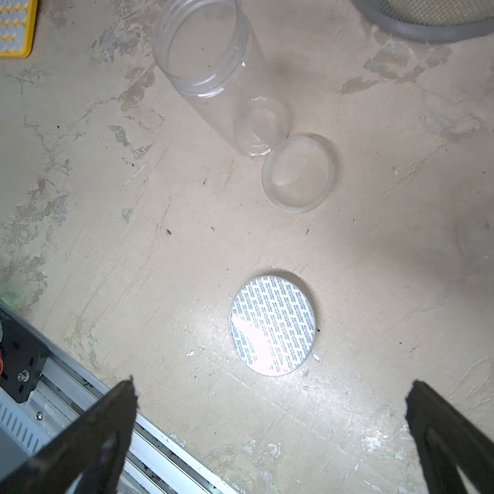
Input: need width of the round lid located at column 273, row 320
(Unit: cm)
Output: 8.1 cm
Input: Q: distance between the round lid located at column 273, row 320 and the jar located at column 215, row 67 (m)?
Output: 0.189 m
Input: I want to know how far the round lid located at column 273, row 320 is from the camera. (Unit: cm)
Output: 25.4 cm
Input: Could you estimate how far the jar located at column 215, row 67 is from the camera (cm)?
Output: 17.0 cm
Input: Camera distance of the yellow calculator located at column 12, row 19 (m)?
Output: 0.406 m
